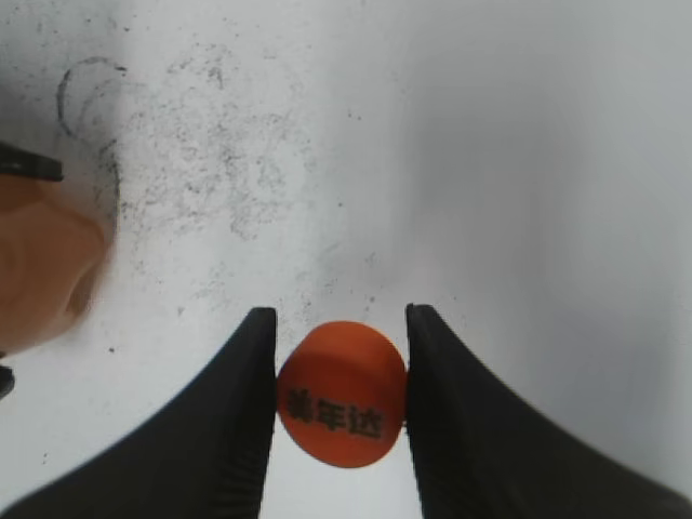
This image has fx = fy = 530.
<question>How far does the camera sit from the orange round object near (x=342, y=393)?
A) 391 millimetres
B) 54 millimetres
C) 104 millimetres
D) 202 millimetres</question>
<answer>C) 104 millimetres</answer>
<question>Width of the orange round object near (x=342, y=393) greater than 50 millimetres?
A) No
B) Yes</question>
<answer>A) No</answer>
